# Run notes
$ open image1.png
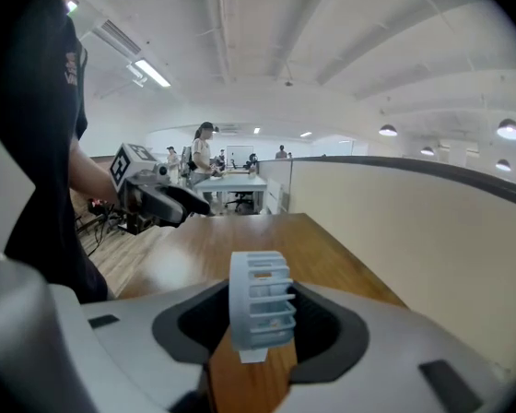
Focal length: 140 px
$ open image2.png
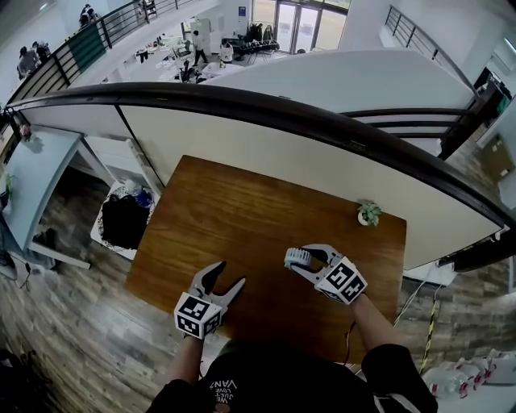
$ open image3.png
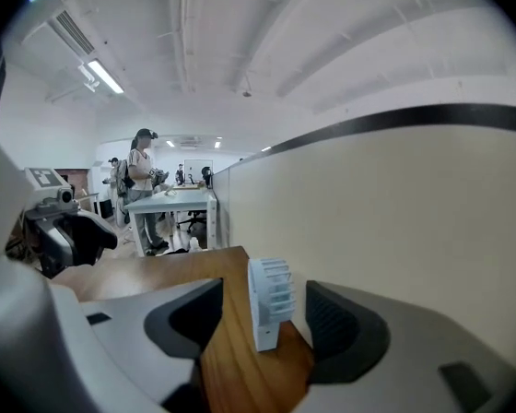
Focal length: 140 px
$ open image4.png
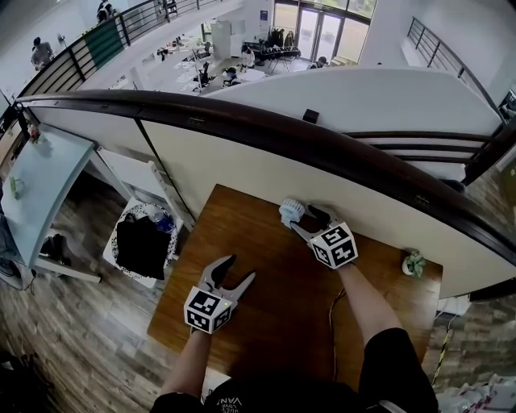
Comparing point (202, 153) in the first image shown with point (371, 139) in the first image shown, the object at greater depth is point (371, 139) in the first image shown.
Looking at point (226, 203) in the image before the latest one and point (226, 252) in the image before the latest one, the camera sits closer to point (226, 252) in the image before the latest one.
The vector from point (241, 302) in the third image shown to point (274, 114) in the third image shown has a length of 15 ft.
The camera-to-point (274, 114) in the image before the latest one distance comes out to 12 ft.
